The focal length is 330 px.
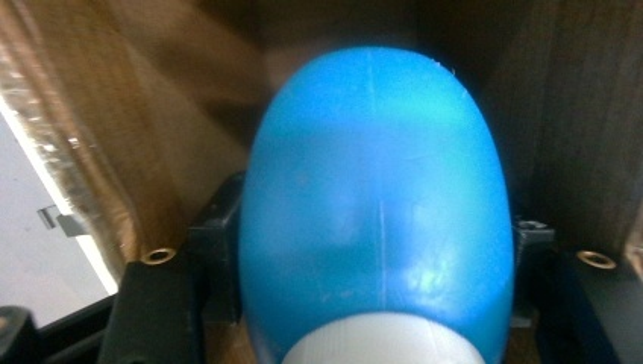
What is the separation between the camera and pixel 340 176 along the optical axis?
2.52 inches

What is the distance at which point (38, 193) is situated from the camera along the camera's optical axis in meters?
0.300

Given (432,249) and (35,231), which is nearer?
(432,249)

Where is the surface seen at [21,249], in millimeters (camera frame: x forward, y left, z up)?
(330, 302, -69)

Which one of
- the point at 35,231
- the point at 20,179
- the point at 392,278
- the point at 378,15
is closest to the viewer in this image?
the point at 392,278

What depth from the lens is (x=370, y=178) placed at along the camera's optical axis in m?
0.063

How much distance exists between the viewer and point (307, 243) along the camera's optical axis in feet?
0.208

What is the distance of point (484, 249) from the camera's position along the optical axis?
0.211 feet

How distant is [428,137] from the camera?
66mm

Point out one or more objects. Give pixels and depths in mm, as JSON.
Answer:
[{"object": "blue bottle", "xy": [375, 205], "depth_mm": 62}]

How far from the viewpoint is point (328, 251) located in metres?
0.062

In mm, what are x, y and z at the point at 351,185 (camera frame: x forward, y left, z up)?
(63, -6, -1)

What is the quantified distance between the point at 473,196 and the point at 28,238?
0.416m

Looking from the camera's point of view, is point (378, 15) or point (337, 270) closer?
point (337, 270)

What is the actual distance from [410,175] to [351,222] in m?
0.015

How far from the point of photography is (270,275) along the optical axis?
6.6 cm
